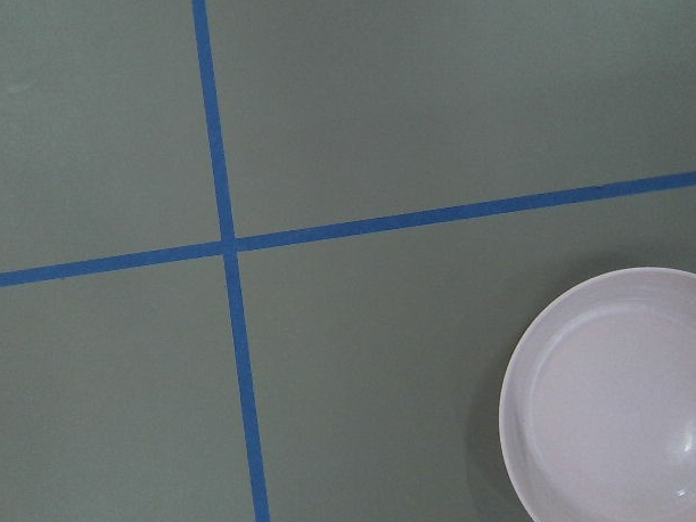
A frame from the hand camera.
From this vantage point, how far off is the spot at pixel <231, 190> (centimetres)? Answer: 39.0 cm
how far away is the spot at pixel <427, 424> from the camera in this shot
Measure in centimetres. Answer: 37.3 cm
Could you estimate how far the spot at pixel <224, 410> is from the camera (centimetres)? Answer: 37.7 cm
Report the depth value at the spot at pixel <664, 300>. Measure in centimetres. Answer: 36.0 cm
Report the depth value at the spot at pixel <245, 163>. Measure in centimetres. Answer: 39.1 cm
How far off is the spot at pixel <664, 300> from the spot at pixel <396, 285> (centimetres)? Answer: 18.1 cm
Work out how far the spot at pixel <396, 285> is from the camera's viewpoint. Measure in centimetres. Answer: 38.2 cm
